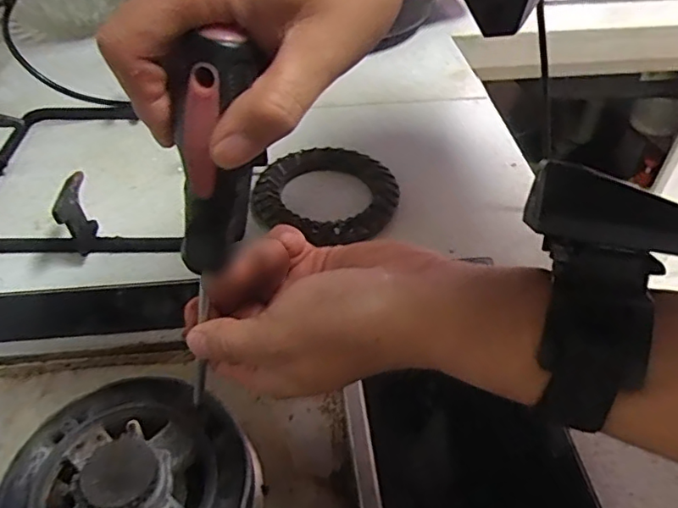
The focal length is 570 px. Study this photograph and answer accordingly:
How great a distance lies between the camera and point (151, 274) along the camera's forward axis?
0.432 m

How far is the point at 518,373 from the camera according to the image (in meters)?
0.217

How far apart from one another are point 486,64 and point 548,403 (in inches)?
25.50

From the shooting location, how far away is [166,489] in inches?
11.49

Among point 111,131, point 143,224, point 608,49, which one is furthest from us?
point 608,49

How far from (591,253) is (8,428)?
0.335 m

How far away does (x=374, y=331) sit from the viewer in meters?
0.231

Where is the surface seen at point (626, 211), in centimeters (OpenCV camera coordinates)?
(11.2, -1.7, 22.3)

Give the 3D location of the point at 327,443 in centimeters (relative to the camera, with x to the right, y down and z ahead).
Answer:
(-0.7, 11.1, 33.7)

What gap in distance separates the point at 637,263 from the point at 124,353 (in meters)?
0.309

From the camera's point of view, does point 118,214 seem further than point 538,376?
Yes

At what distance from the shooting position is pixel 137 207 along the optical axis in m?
0.494

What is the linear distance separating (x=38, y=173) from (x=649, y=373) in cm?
51.0

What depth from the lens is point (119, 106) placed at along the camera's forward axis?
584mm

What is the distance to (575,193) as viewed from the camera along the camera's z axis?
22.6 centimetres

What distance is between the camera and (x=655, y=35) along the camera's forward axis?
772 millimetres

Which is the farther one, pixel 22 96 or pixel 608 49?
pixel 608 49

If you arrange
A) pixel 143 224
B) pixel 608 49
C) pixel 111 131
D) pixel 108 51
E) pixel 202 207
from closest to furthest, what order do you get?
pixel 108 51 < pixel 202 207 < pixel 143 224 < pixel 111 131 < pixel 608 49

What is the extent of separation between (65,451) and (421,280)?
8.39 inches

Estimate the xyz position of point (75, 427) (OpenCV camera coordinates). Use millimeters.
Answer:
(-144, 95, 312)

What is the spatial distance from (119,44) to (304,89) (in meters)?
0.065

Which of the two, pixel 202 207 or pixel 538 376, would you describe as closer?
pixel 538 376

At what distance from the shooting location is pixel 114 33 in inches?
7.68
